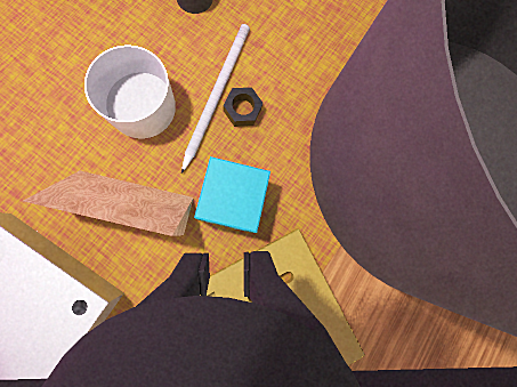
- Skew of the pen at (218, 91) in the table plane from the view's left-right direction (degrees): 69
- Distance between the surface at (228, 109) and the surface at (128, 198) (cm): 9.4
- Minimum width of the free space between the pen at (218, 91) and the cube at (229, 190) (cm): 1.5
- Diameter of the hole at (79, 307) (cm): 0.9
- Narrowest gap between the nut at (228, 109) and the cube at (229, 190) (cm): 3.5
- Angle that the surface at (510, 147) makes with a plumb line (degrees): 90
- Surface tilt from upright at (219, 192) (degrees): 90
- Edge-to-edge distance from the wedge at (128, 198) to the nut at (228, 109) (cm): 6.2
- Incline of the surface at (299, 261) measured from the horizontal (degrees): 0
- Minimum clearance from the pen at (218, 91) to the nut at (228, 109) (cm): 0.6
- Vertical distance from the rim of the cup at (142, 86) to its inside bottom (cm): 3.6
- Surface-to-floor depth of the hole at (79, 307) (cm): 1.6
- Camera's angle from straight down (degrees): 8
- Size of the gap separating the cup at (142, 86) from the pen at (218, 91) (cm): 1.9
